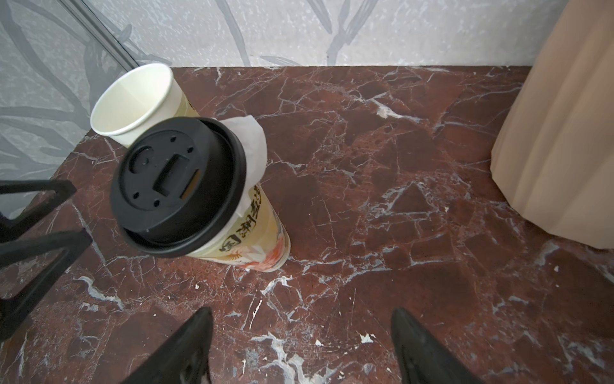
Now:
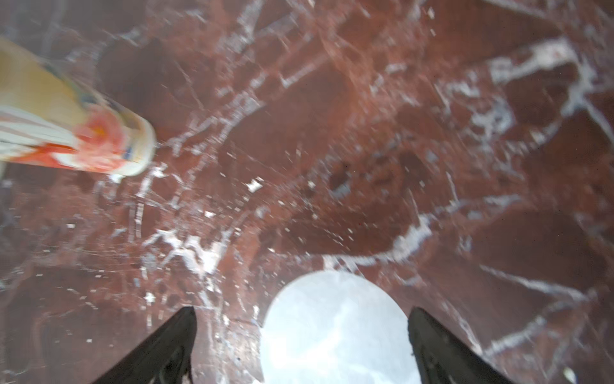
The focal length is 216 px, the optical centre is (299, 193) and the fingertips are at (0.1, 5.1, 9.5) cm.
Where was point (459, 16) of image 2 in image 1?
[584, 284]
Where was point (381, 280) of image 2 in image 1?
out of view
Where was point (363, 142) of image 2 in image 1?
[479, 353]
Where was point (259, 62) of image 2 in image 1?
[393, 234]
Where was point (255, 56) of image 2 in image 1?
[390, 227]
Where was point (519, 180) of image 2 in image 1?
out of view
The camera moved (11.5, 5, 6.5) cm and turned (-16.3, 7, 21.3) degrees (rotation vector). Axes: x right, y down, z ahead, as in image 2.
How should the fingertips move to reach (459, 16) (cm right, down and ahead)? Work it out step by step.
In image 1: (584, 284)
Lens distortion: small, but non-square pixels can throw off triangulation
Depth by eye ≈ 17.0 cm
Right of the camera ≈ 12.6 cm
Down from the camera ≈ -13.0 cm
Offset = (right, down, depth) - fingertips = (12.6, -13.0, 17.0) - (0.1, 5.1, 9.5) = (12.5, -18.1, 7.5) cm
Is that point where the fingertips would close? no
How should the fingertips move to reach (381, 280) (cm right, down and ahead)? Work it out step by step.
In image 1: out of view, so can't triangulate
Depth by eye ≈ 16.3 cm
Right of the camera ≈ 6.2 cm
Down from the camera ≈ 6.1 cm
Offset = (right, down, depth) - fingertips = (6.2, 6.1, 16.3) - (0.1, 5.1, 9.5) = (6.1, 1.0, 6.8) cm
Is that point where the fingertips would close? no
